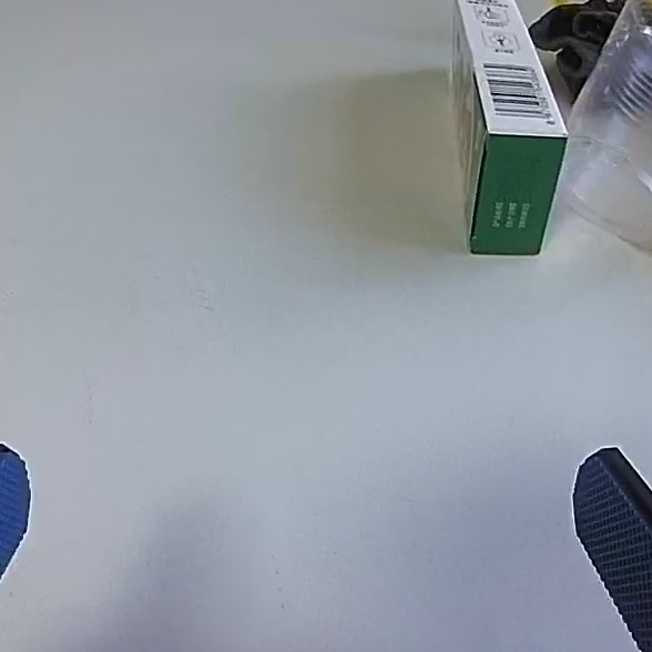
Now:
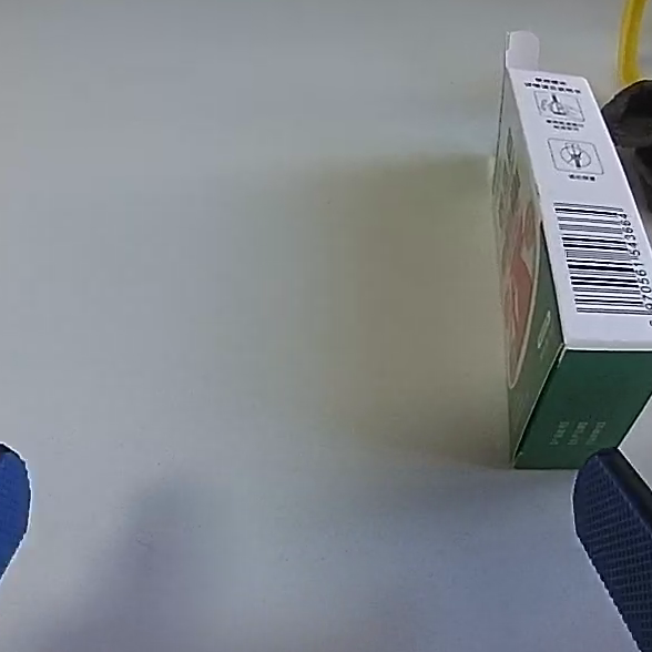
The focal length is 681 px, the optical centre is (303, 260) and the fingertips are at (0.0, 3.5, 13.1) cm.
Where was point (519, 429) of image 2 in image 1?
[470, 220]
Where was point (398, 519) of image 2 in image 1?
[368, 293]
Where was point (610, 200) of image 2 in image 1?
[523, 62]
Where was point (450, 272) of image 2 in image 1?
[420, 142]
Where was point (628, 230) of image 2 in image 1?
[535, 77]
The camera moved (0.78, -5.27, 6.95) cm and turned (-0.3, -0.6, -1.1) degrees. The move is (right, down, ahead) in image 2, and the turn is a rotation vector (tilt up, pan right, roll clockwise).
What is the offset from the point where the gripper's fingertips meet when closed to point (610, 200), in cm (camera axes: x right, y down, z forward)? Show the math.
Match in image 1: (523, 62)
Lens distortion: too large to triangulate
Estimated depth ~ 14.4 cm
Right of the camera ~ 7.0 cm
Down from the camera ~ -1.4 cm
From the fingertips = (right, down, depth) - fingertips = (7.0, -1.4, 14.4) - (0.0, 3.5, 13.1) = (7.0, -4.9, 1.3) cm
Between the fingers? no
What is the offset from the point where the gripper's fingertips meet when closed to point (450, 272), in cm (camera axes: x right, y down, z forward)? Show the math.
Match in image 1: (420, 142)
Lens distortion: small
With the camera's turn undone = (420, 142) rotated by (0.3, 0.6, 1.1) degrees = (430, 140)
Disparity in y = 140 - 272 = -132 px
Pixels from centre = 140 - 260 = -120 px
Depth = (focal length * move down - pixels from centre * move ahead) / disparity = (681 * (-5.27) - (-120) * 6.95) / (-132) = (-3588.87 - (-834)) / (-132) = -2754.87 / (-132) = 20.9 cm
Right of the camera = (x - centre x) * depth / focal length = (450 - 303) * 20.9 / 681 = 4.5 cm
Down from the camera = (y - centre y) * depth / focal length = (272 - 260) * 20.9 / 681 = 0.4 cm
From the fingertips = (right, down, depth) - fingertips = (4.5, 0.4, 20.9) - (0.0, 3.5, 13.1) = (4.5, -3.1, 7.8) cm
Between the fingers? no
